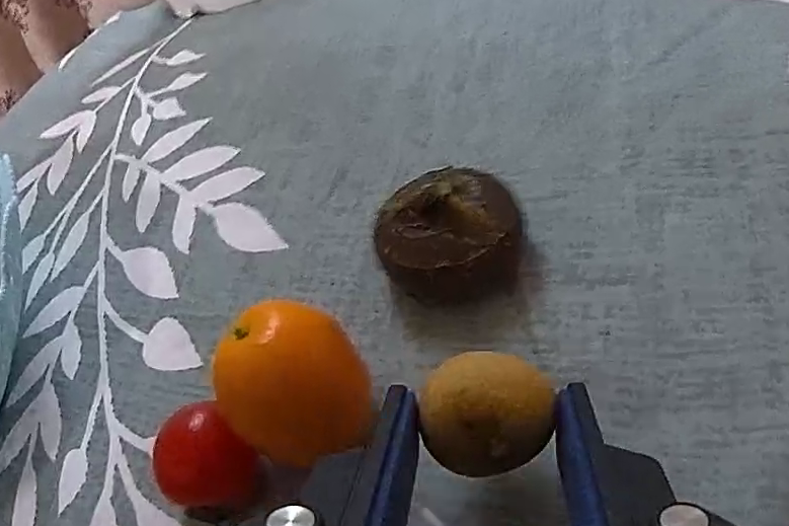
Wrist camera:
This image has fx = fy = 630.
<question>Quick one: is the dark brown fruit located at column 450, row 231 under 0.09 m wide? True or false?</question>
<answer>true</answer>
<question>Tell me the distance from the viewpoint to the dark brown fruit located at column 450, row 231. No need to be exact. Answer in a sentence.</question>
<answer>It's roughly 0.16 m from the lens.</answer>
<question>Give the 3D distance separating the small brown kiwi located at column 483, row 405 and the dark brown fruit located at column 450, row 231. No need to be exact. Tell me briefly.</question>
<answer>roughly 0.06 m</answer>
